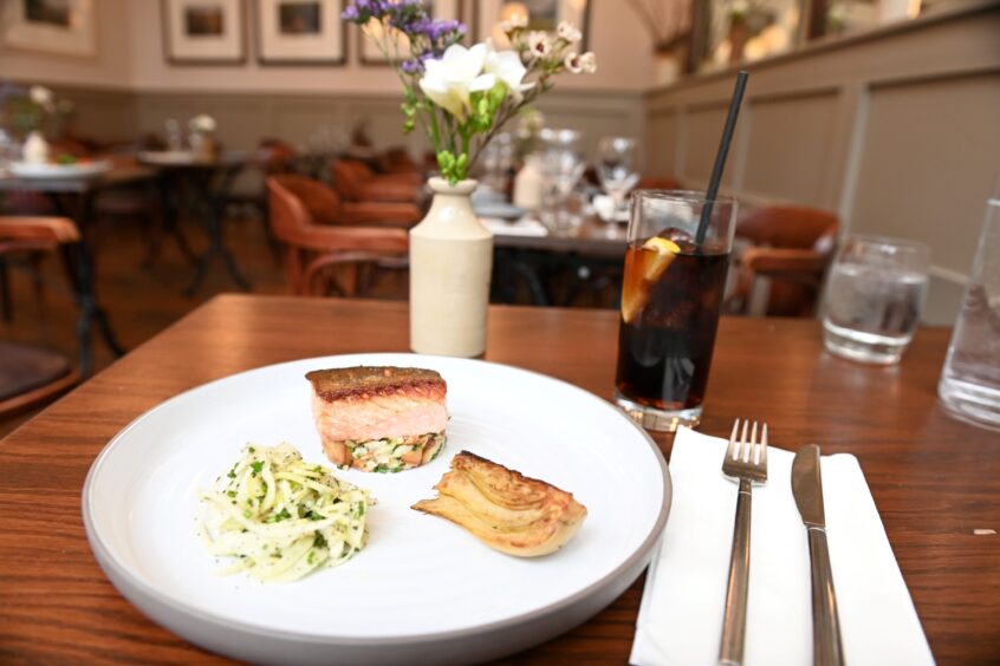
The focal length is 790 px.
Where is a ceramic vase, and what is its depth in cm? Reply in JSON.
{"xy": [450, 275], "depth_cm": 60.6}
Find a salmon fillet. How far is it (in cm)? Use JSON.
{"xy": [380, 416], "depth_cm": 45.9}
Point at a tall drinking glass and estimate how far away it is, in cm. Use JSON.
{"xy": [671, 304], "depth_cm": 52.5}
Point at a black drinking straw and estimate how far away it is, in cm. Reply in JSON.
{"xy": [721, 155], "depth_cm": 50.7}
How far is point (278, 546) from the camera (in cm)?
36.9
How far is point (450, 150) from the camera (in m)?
0.615
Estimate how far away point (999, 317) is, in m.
0.574
